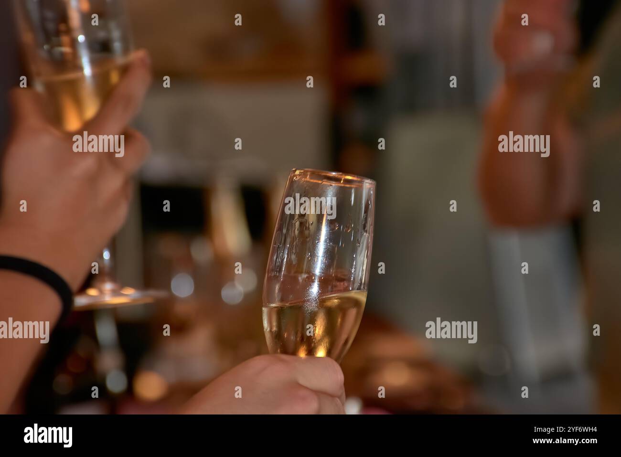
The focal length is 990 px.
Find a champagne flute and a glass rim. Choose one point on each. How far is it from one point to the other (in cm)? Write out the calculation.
Champagne flute: pixel (318, 264), depth ≈ 58.0 cm
Glass rim: pixel (337, 175), depth ≈ 58.0 cm
Gap in the image plane ≈ 5.3 cm
Depth gap = 58.0 − 58.0 = 0.0 cm
Straight-line distance = √(gap in the image plane² + depth gap²) = √(5.3² + 0.0²) = 5.3 cm
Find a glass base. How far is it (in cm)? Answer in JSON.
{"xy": [114, 297], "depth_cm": 66.4}
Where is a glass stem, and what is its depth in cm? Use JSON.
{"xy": [105, 270], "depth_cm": 73.6}
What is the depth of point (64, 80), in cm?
64.8
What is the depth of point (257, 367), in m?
0.525
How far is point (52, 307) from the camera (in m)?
0.599
